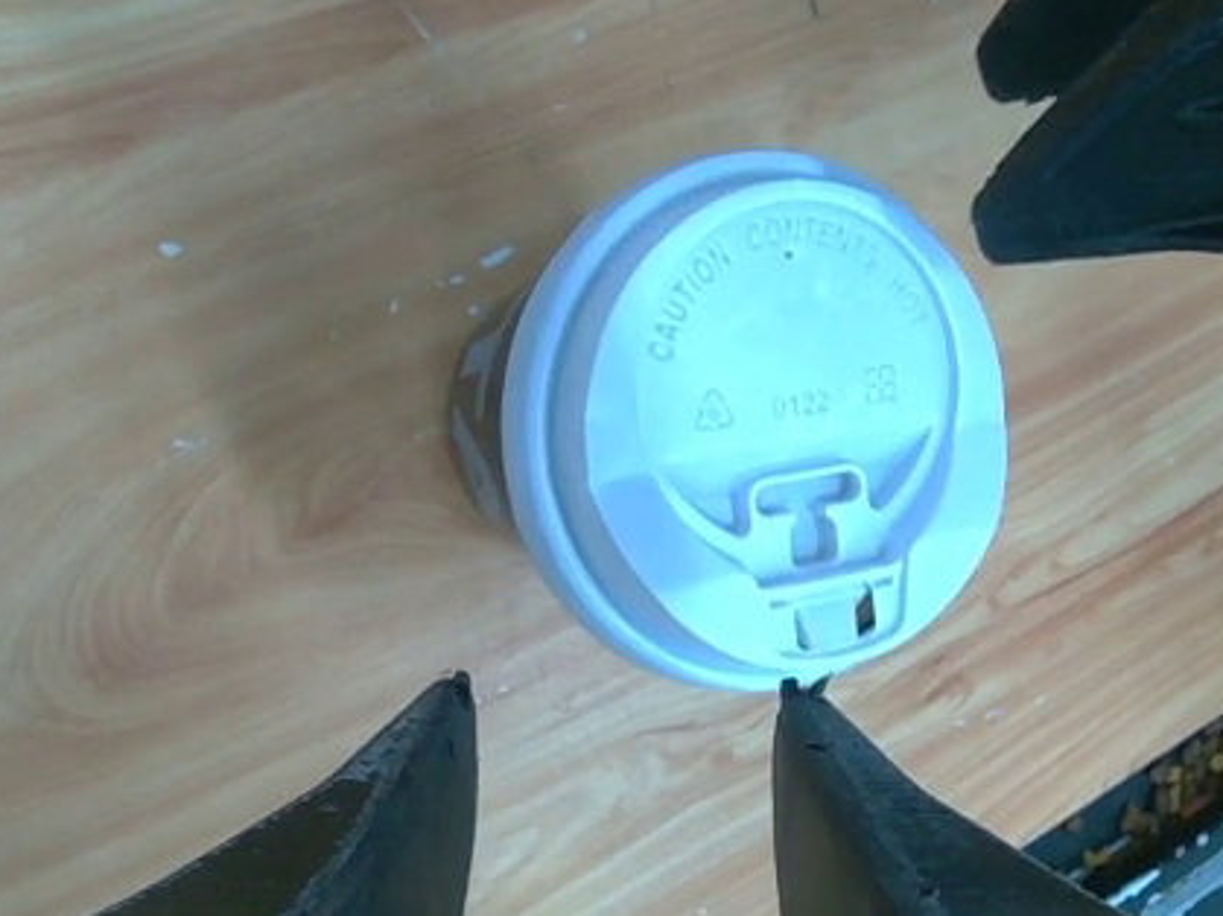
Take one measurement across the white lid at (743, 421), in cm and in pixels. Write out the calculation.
True size ≈ 8.5 cm
Endpoints: (506, 461), (999, 379)
Apparent size = √((999 - 506)² + (461 - 379)²) = 500 px
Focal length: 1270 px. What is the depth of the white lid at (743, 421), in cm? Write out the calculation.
Depth = focal length × true size / apparent size = 1270 × 8.5 / 500 = 21.6 cm
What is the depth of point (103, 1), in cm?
24.8
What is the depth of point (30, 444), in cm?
25.2
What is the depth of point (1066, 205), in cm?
18.2
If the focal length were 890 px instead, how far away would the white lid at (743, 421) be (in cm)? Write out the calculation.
Depth = focal length × true size / apparent size = 890 × 8.5 / 500 = 15.1 cm
